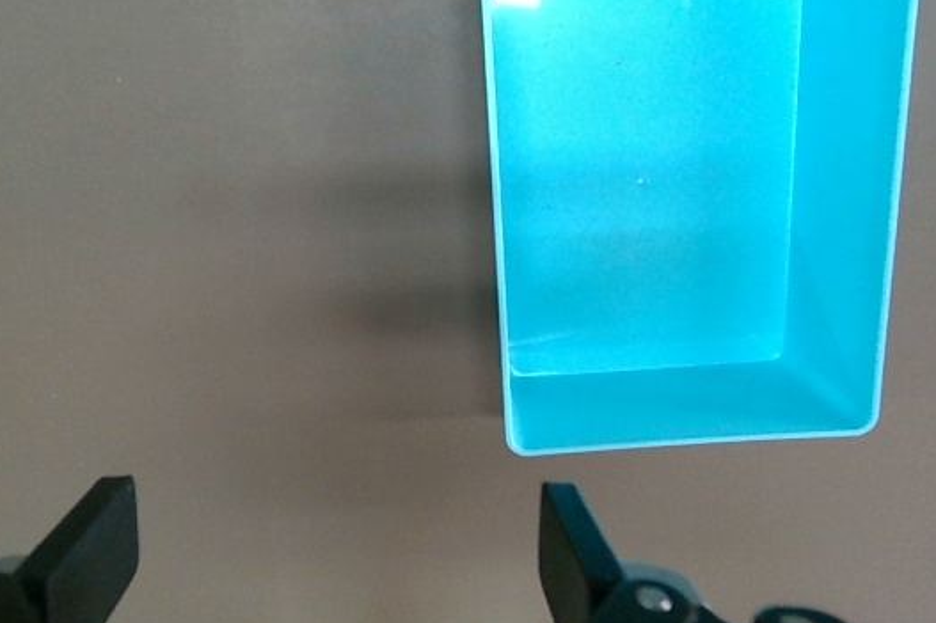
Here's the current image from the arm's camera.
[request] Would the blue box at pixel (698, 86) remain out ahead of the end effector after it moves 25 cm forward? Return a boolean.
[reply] True
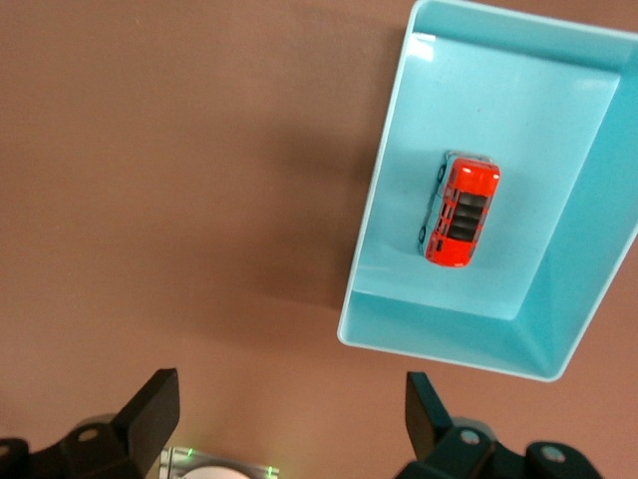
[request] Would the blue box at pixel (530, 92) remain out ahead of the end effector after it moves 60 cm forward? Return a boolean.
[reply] False
